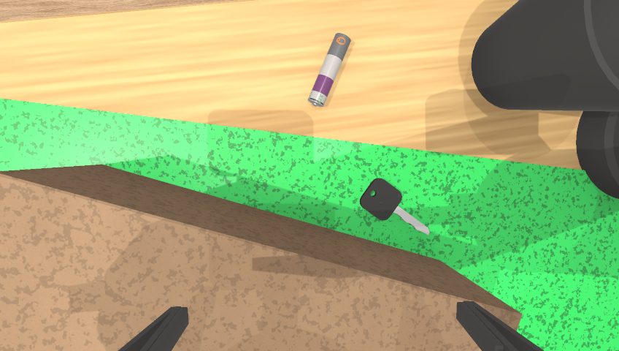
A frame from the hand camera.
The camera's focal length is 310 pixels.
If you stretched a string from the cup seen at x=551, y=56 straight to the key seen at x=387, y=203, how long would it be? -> 0.112 m
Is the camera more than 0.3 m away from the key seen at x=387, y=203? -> no
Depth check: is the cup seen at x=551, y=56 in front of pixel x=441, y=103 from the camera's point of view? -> yes
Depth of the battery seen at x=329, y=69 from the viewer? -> 0.187 m
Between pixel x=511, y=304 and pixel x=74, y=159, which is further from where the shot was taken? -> pixel x=511, y=304
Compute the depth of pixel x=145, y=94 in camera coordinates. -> 0.187 m
